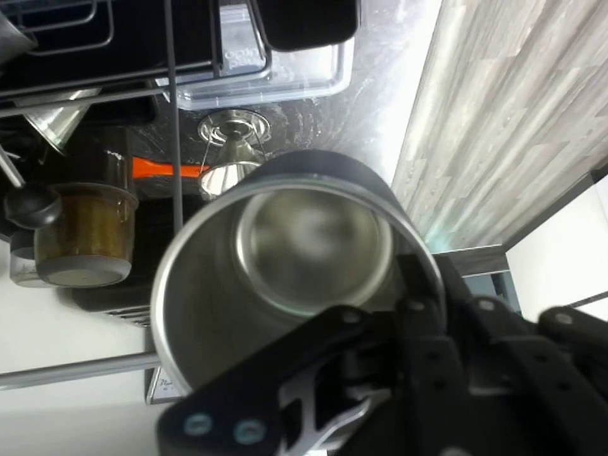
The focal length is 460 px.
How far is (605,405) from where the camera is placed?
0.08 metres

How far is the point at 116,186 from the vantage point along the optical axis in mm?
585

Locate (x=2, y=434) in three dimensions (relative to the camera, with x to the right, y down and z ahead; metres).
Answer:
(-0.408, 0.282, 0.670)

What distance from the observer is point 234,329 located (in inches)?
7.72

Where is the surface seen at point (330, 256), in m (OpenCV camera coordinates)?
(0.013, 0.014, 0.221)

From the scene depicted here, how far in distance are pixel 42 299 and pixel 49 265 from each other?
32.2cm

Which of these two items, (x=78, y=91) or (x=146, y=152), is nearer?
(x=78, y=91)

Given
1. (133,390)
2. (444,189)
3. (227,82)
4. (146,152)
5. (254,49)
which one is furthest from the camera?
(444,189)

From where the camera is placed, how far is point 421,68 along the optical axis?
0.58 m

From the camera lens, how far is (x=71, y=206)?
55.7cm

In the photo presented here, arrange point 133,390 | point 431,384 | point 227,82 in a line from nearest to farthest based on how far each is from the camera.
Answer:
point 431,384 < point 227,82 < point 133,390

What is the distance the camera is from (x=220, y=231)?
20.1 centimetres

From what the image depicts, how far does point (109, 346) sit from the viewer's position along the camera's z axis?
100.8 centimetres

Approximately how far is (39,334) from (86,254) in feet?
1.10

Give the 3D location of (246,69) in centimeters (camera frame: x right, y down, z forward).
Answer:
(-6.6, -18.3, 54.5)

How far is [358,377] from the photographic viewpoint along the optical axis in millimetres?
122

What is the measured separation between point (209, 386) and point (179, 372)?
72 millimetres

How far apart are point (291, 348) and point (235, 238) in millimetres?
109

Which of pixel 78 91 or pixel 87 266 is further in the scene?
pixel 87 266

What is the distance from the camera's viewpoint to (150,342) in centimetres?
121.8

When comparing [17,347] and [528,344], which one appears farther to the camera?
[17,347]

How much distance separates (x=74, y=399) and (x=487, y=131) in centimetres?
241.3

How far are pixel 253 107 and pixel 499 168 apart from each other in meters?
2.86
